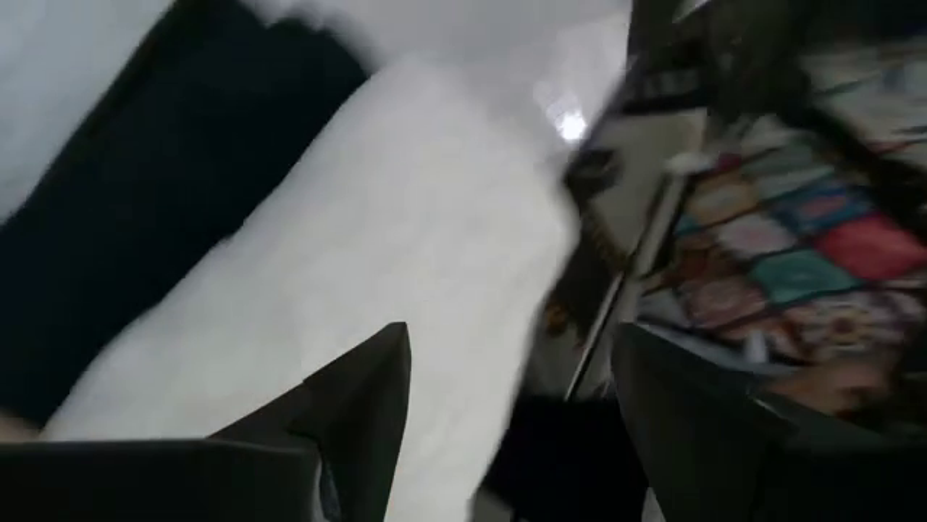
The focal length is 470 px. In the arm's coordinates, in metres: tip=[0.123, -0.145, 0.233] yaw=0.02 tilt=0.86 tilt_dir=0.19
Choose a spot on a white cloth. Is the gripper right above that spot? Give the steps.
White cloth: pixel (410, 231)
Where the gripper would land: (180, 244)
Offset right in the image ~ 0.095 m
Offset up in the image ~ 0.003 m
Image right, in the arm's axes = (cos(yaw), sin(yaw)) = (cos(0.02), sin(0.02)) = (1.000, 0.020)
Image up, in the arm's axes = (-sin(yaw), cos(yaw)) = (-0.020, 1.000)
Move = offset right * image right + offset up * image up = 0.095 * (1.000, 0.020) + 0.003 * (-0.020, 1.000) = (0.095, 0.005) m
New position = tip + move = (0.123, -0.145) + (0.095, 0.005) = (0.218, -0.140) m
Length of the move = sqrt(0.095**2 + 0.005**2) = 0.095 m
Lined up (within 0.02 m)? 0.095 >= 0.02, so no
